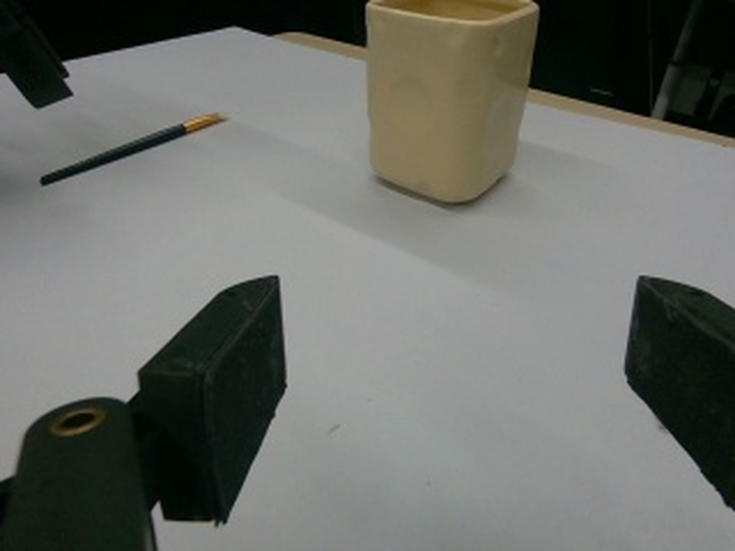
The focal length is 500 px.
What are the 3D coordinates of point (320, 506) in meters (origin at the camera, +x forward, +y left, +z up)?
(0.171, 0.016, -0.078)

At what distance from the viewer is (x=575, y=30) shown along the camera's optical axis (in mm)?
1807

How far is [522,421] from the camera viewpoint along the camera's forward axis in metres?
0.19

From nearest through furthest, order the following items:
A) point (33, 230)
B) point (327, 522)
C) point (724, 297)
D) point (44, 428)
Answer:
1. point (44, 428)
2. point (327, 522)
3. point (724, 297)
4. point (33, 230)

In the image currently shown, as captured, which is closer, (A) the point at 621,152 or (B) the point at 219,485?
(B) the point at 219,485

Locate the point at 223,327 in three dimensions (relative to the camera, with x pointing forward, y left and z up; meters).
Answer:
(0.077, 0.021, -0.008)

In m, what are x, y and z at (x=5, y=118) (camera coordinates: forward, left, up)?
(0.439, 0.298, 0.130)

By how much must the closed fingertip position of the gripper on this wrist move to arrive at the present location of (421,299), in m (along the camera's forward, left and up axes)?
(0.139, -0.009, -0.006)

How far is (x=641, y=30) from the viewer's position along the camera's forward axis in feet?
5.44

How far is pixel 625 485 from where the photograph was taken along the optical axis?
0.17 metres

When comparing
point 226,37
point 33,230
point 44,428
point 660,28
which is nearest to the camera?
point 44,428

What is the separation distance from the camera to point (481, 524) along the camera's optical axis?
163 millimetres

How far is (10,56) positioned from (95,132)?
113 mm

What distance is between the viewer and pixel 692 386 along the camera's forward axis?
0.07m

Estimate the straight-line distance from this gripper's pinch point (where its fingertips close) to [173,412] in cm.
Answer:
6.3

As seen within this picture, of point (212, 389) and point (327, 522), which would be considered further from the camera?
point (327, 522)

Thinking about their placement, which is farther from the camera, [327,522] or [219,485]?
[327,522]

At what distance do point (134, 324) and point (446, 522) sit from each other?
168 millimetres

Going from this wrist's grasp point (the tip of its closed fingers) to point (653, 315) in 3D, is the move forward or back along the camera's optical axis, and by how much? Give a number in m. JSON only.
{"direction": "back", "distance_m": 0.028}

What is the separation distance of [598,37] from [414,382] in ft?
6.57

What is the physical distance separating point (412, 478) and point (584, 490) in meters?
0.06

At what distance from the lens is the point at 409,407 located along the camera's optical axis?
201mm

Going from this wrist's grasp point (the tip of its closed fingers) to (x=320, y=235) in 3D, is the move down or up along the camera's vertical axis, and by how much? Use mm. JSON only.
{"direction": "up", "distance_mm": 30}

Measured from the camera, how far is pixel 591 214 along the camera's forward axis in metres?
0.31

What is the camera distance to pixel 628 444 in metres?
0.18

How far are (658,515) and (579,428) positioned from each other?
3.9 cm

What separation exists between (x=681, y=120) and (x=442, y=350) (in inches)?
64.93
